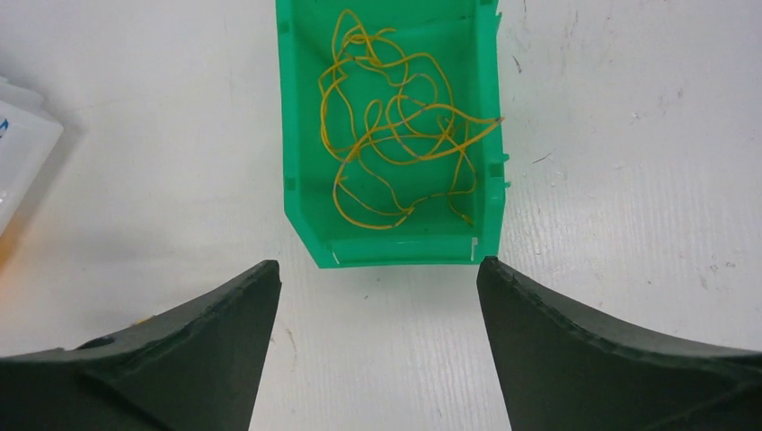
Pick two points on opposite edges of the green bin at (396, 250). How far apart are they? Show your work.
Physical span ≈ 11.9 cm
Opposite edges: (283, 135), (501, 128)
Span in the image = √((501 - 283)² + (135 - 128)²) = 218 px
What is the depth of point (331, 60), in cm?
26.5
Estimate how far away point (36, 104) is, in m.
0.333
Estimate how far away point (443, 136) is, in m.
0.274
